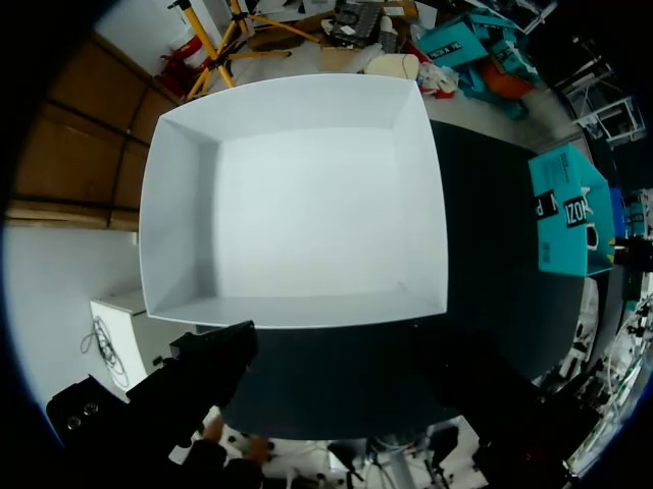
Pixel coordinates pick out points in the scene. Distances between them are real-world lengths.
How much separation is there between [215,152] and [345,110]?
249mm

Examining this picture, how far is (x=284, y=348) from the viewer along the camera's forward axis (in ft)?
1.13

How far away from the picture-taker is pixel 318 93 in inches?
9.30

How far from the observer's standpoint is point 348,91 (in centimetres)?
23.3

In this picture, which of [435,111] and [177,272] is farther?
[435,111]

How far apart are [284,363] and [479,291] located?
395 millimetres

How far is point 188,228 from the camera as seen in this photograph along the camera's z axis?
0.32 m

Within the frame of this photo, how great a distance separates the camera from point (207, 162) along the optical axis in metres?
0.34

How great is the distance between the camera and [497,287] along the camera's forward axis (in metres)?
0.35

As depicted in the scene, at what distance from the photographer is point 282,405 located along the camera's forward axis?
1.139 feet

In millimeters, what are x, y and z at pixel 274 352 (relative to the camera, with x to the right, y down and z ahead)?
(-103, 184, 345)

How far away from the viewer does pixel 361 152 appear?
13.37 inches

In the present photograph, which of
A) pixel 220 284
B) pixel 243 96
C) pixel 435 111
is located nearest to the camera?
pixel 243 96

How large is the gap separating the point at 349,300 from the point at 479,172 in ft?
1.18

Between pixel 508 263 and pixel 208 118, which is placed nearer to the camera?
pixel 208 118

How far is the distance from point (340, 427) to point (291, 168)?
52.7 cm

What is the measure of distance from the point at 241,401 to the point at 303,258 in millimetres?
345

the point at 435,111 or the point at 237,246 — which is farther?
the point at 435,111

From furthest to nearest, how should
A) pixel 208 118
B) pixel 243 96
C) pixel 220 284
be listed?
pixel 220 284, pixel 208 118, pixel 243 96

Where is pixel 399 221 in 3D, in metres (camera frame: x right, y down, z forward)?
(0.110, -0.047, 0.343)

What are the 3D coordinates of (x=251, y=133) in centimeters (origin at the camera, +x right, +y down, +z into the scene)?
(-14.7, -21.1, 33.0)

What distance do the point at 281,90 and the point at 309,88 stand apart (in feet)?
0.12

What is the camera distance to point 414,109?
0.23 meters
